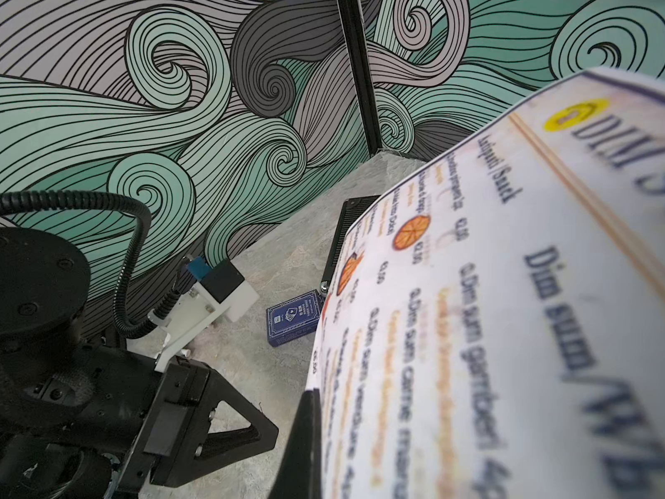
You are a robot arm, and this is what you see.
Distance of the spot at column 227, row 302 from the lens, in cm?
around 22.7 centimeters
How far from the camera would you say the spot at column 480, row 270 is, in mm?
around 65 millimeters
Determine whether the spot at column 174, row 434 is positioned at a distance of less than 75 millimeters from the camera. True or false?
false
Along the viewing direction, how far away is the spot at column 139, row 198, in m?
around 0.495 meters
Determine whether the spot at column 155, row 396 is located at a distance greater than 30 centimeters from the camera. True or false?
false
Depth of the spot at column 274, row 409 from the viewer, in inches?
around 14.1 inches
